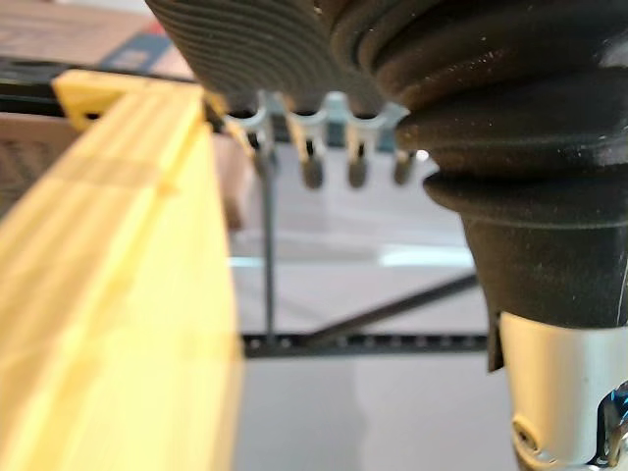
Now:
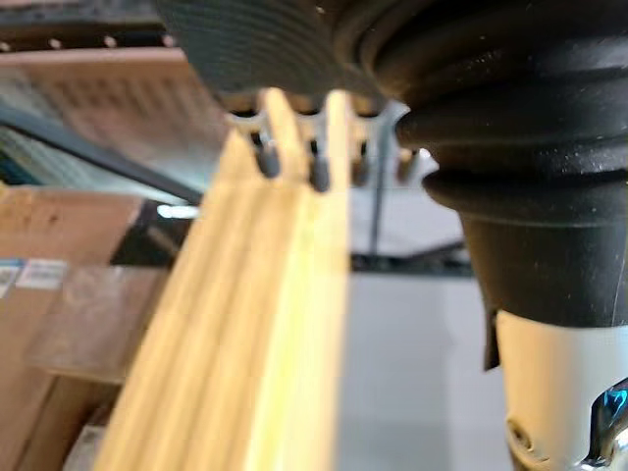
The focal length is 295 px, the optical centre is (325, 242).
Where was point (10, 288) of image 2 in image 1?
out of view
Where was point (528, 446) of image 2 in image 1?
on the gripper
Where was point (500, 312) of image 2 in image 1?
on the gripper
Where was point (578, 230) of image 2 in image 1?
on the gripper
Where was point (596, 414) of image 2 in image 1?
on the gripper
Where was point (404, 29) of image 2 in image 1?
on the gripper
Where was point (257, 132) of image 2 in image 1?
on the gripper
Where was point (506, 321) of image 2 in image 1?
on the gripper
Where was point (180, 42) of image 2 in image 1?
on the gripper
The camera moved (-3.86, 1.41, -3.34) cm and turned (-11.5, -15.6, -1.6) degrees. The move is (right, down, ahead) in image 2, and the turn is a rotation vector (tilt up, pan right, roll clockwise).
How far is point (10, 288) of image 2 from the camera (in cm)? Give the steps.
In image 1: out of view, so can't triangulate
Depth: about 30.1 cm
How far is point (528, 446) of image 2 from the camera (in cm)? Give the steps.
In image 1: it moves with the camera, so can't triangulate
Depth: about 7.7 cm
